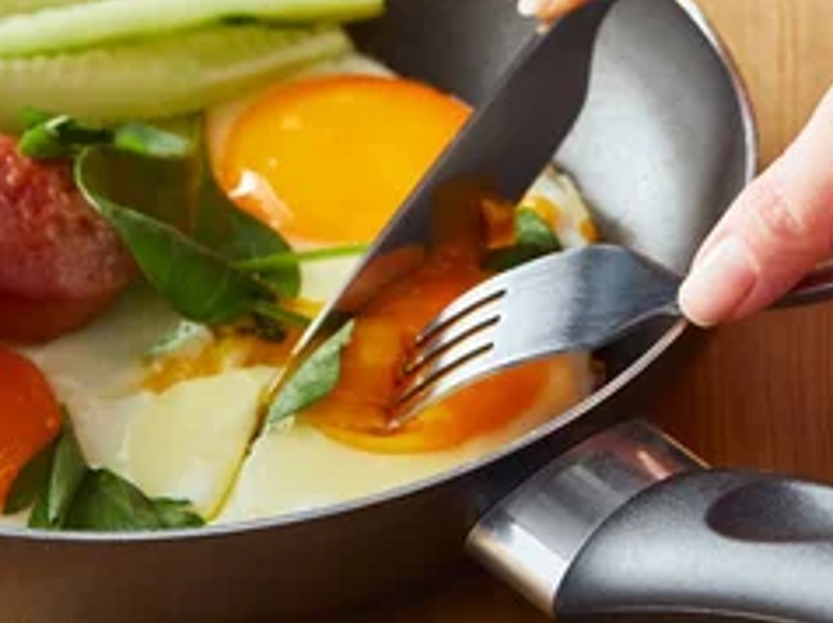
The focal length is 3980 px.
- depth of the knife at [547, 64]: 0.73m
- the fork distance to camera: 0.67m
